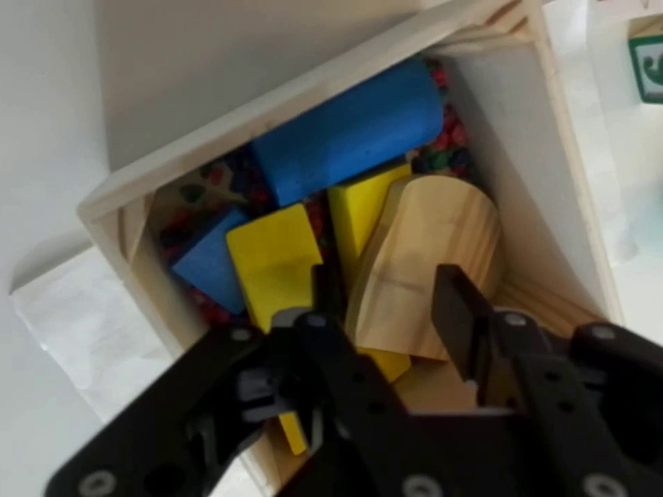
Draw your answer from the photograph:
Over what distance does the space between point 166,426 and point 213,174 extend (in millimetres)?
115

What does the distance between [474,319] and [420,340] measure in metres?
0.06

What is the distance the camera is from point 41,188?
0.562ft

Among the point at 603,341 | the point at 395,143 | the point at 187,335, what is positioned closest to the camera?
the point at 603,341

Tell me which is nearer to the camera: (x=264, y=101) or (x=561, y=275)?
(x=264, y=101)

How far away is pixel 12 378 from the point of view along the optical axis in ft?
0.61

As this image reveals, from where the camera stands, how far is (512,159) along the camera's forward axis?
0.18 m

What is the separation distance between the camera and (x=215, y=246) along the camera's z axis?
0.544ft

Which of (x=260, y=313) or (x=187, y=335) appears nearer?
(x=187, y=335)

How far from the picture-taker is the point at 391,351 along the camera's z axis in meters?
0.21

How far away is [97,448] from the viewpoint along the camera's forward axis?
0.267ft

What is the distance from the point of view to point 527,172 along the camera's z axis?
0.17 meters

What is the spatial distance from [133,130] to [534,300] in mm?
166

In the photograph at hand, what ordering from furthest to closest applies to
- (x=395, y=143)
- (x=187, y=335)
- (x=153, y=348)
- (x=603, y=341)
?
(x=153, y=348), (x=395, y=143), (x=187, y=335), (x=603, y=341)

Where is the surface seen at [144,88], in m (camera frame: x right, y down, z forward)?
(-0.065, -0.056, 0.172)

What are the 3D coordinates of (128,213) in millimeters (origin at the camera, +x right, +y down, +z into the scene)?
(-51, -9, 124)

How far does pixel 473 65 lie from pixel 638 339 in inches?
3.89

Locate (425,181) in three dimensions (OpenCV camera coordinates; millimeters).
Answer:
(32, -23, 181)

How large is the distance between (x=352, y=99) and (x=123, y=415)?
0.12m

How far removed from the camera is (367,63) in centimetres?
13.0

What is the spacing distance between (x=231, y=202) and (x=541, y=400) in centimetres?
13.1

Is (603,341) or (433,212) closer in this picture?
(603,341)

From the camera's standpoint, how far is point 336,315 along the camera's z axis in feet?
0.44
